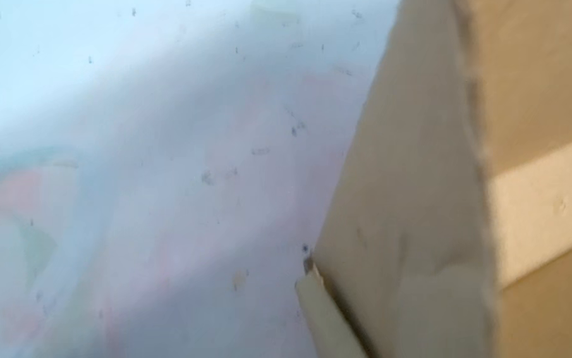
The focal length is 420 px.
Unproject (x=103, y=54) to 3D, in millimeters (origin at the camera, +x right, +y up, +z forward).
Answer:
(-110, 74, 293)

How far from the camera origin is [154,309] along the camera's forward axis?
21.0 centimetres

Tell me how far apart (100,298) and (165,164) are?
6.7 centimetres

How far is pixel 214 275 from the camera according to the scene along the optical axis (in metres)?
0.216

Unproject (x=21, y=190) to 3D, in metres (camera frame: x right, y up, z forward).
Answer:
(-0.125, -0.003, 0.245)

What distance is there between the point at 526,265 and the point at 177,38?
252mm

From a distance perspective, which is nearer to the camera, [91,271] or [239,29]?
[91,271]

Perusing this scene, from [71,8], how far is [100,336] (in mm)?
211

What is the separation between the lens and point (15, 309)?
215mm

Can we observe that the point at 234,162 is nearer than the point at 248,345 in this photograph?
No

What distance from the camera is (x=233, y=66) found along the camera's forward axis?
0.932 feet

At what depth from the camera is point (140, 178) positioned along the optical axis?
0.804 feet

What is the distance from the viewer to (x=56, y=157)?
0.834 ft

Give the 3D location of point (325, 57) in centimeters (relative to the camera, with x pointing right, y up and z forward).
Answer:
(2.8, 7.7, 28.7)

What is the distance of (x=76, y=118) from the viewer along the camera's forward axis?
267 millimetres

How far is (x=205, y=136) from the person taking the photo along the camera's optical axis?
0.257m

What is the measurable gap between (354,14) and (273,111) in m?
0.106

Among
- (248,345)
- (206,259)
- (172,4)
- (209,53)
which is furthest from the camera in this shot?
(172,4)

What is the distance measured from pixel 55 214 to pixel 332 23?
0.198 metres

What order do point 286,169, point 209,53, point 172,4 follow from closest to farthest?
point 286,169 → point 209,53 → point 172,4

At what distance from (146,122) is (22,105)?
2.65 inches

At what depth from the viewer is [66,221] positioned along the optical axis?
0.235 metres

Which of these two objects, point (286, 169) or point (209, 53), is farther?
point (209, 53)
